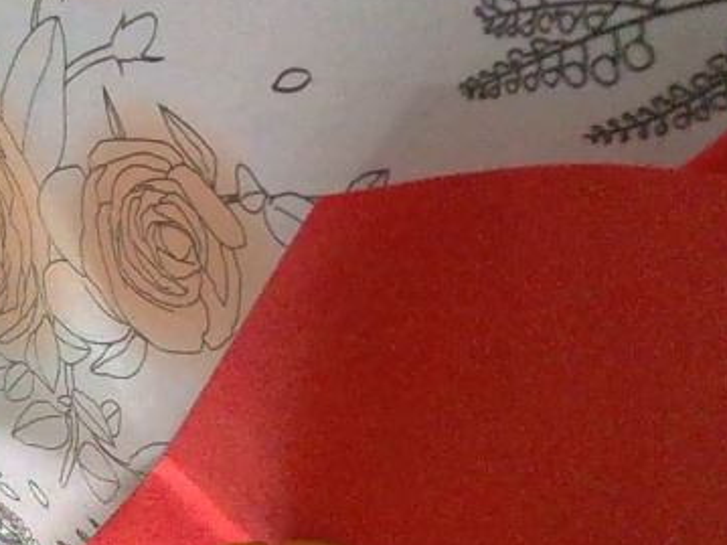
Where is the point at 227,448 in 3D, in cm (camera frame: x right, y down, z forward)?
(-1.6, 2.0, 9.0)

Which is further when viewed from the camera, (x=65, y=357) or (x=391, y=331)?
(x=65, y=357)

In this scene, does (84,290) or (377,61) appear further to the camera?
(84,290)

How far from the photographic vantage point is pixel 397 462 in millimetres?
77

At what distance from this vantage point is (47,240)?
100mm

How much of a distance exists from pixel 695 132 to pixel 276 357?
4.5 cm

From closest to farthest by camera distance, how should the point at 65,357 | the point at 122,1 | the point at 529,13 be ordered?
the point at 529,13, the point at 122,1, the point at 65,357

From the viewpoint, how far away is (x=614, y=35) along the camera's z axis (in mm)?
56

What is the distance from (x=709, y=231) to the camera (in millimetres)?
55

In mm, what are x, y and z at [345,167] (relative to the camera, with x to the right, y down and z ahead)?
(-2, -9, 71)

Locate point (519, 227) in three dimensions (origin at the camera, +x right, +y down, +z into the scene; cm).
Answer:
(1.2, -0.3, 6.3)

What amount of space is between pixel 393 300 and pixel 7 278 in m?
0.065

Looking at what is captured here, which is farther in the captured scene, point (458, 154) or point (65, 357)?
point (65, 357)

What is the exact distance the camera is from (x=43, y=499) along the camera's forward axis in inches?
4.88

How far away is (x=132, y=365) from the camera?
0.323 ft

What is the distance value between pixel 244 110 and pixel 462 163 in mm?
23

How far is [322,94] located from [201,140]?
0.053 feet

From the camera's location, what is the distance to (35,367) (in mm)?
112

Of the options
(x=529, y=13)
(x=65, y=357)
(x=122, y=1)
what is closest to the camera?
(x=529, y=13)

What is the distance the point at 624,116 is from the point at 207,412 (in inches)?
2.18

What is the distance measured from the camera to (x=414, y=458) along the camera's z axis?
7.5cm

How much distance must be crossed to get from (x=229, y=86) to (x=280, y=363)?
0.028 meters

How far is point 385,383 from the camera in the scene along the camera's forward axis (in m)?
0.075
